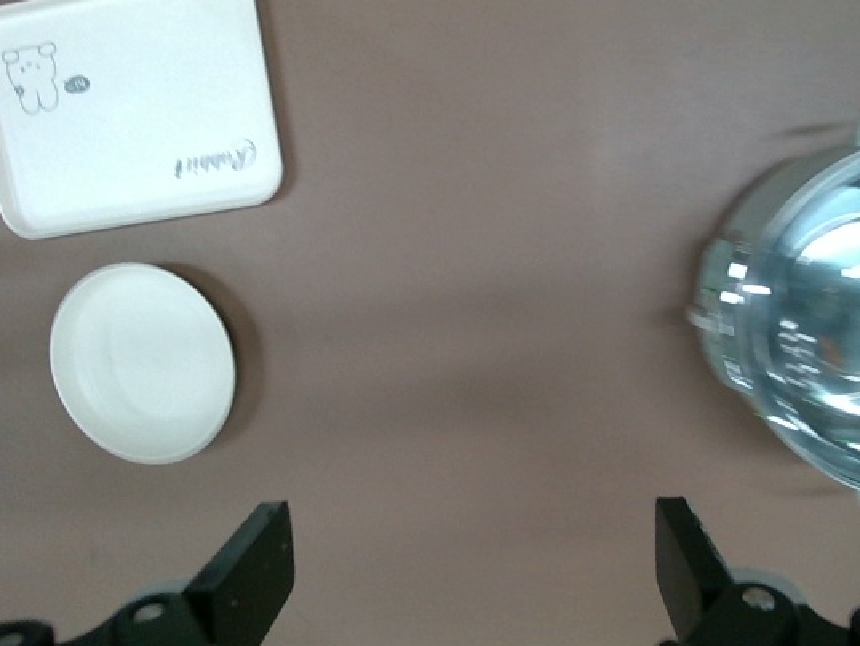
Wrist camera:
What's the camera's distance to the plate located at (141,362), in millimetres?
622
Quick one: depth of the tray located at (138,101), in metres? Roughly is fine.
0.58
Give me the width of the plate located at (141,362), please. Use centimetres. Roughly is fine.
20
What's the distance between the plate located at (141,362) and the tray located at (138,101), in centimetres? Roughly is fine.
26
